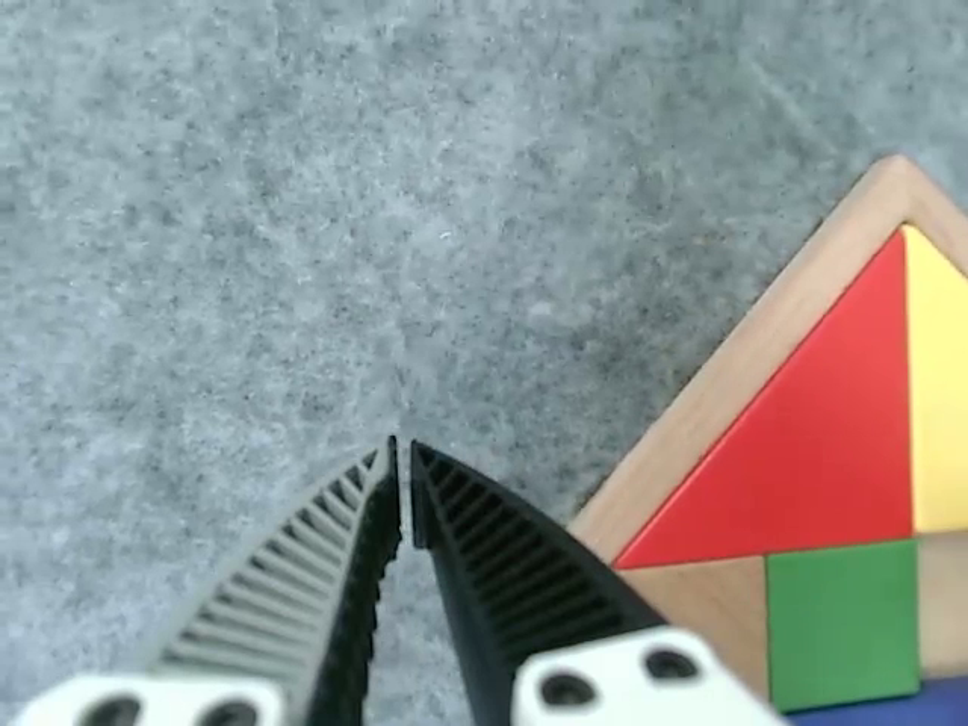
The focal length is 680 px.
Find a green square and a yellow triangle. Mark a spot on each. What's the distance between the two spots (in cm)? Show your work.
Green square: at (841, 604), depth ≈ 15.0 cm
Yellow triangle: at (935, 283), depth ≈ 14.7 cm
Difference in the image plane ≈ 7.2 cm
Depth difference = 15.0 − 14.7 = 0.3 cm
Distance = √(difference in the image plane² + depth difference²) = √(7.2² + 0.3²) = 7.2 cm
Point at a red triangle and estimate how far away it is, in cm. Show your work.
Pixel: (808, 472)
Edge pixels: (756, 398), (911, 530)
Size in the image = √((911 − 756)² + (530 − 398)²) = 204 px
True size ≈ 4.6 cm
Distance = focal length × true size / size in the image = 680 × 4.6 / 204 = 15.3 cm
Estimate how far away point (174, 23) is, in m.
0.142
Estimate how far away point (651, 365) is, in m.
0.150
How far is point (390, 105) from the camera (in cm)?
14.5
